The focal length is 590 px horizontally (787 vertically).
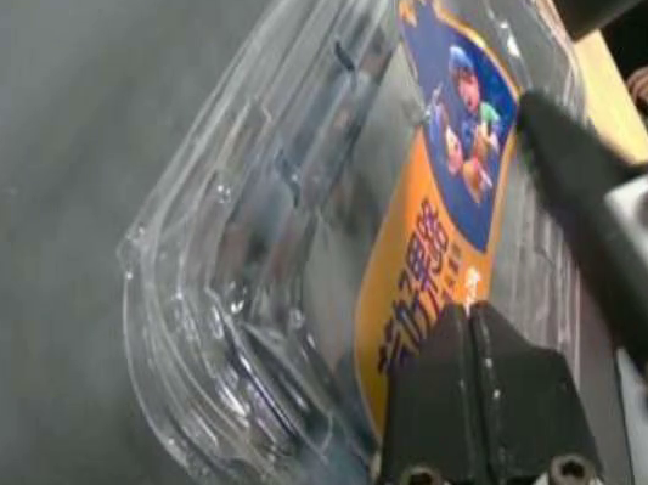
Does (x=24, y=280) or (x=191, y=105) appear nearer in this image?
(x=24, y=280)

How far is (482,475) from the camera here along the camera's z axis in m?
0.100

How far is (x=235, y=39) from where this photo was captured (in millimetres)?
154

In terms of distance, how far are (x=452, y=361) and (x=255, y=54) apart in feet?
0.258

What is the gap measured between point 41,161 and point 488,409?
84 mm

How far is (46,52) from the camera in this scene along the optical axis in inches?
4.45

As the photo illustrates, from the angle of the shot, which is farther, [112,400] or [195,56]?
[195,56]

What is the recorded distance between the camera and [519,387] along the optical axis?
113mm

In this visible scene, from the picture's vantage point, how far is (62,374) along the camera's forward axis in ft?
0.315

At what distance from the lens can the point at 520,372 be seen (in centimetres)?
11.7

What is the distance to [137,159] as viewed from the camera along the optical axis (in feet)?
0.394

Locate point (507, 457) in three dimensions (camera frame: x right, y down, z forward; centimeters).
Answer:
(3.2, 2.8, 9.9)

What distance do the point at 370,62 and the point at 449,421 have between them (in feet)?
0.360

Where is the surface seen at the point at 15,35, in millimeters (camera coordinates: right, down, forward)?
(-50, -25, 110)

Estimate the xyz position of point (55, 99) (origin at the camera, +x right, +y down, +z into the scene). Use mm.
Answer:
(-45, -18, 111)

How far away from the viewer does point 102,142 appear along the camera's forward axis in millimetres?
116

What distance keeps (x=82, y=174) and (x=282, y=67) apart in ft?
0.227

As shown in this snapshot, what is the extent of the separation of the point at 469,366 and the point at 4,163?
88mm

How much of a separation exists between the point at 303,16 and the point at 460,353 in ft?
0.305

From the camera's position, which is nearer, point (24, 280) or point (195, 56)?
point (24, 280)

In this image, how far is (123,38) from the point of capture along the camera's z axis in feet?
0.416
